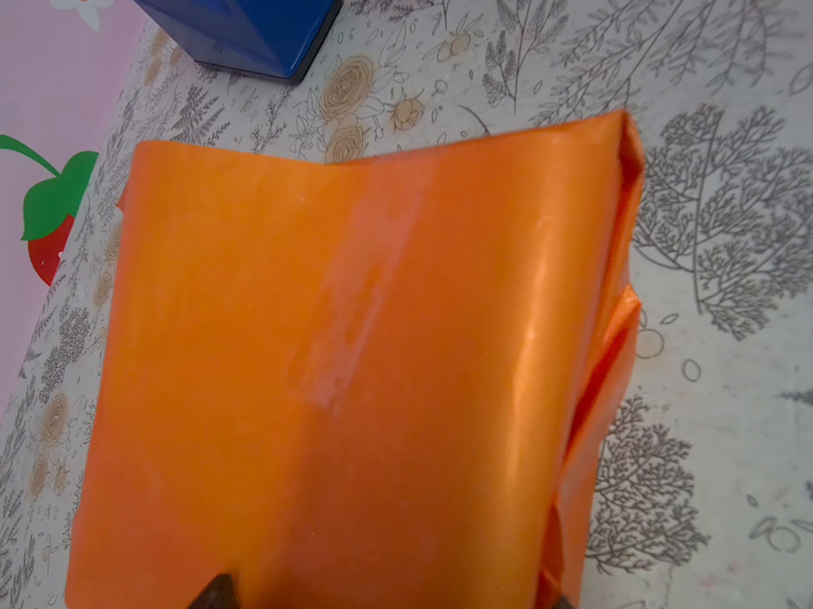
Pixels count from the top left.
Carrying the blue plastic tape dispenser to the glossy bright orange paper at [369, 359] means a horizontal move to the right in the frame.
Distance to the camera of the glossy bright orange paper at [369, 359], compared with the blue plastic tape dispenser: closer.
